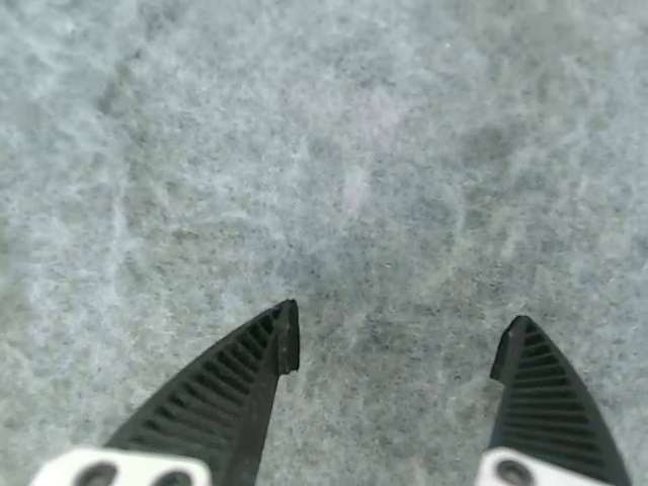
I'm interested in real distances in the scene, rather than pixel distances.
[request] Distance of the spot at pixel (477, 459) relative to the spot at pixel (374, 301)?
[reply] roughly 2.4 inches
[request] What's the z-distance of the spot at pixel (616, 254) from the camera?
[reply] roughly 6.0 inches
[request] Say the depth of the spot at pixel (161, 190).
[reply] roughly 5.5 inches
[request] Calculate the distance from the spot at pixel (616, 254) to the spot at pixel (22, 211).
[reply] roughly 7.4 inches
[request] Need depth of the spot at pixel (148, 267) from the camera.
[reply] roughly 5.5 inches
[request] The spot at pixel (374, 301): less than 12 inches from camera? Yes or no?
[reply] yes
